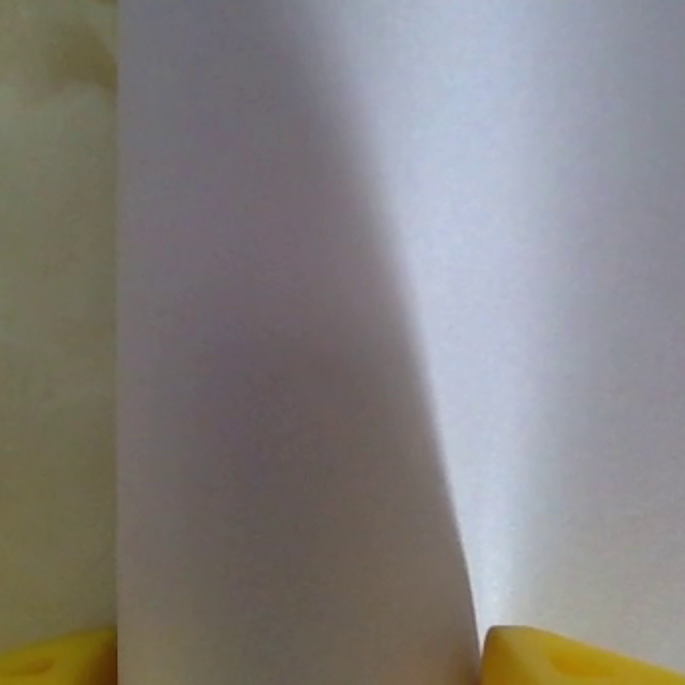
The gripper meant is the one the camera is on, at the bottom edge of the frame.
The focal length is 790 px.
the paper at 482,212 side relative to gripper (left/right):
Right.
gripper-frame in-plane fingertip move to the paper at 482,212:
0.8 in right, 2.0 in up.
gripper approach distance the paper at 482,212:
0.7 in.
